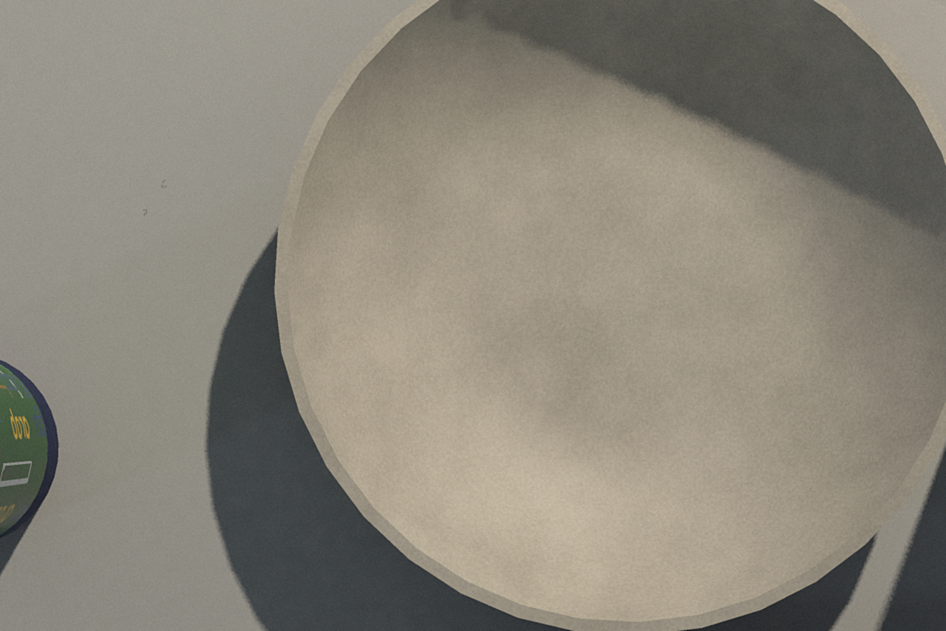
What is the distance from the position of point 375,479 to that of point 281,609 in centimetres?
5.0

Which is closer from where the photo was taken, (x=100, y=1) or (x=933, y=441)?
(x=933, y=441)

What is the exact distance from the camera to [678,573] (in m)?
0.534

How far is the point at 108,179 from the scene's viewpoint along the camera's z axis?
22.12 inches

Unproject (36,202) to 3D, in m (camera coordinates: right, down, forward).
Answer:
(-0.106, -0.027, 0.562)

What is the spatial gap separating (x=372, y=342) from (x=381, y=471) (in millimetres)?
33

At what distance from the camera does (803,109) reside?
547 millimetres

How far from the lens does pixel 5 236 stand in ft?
1.841

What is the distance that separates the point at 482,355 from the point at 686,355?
49 mm

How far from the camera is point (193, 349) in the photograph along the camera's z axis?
1.837 ft

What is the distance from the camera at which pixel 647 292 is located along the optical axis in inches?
21.91

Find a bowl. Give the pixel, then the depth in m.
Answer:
(621, 299), 0.557 m

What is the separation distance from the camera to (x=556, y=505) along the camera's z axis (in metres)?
0.548

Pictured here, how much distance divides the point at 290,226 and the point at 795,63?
0.125 metres

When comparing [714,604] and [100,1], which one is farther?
[100,1]

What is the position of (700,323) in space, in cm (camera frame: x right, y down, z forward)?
(5.5, 0.2, 55.6)

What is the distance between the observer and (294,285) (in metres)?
0.526
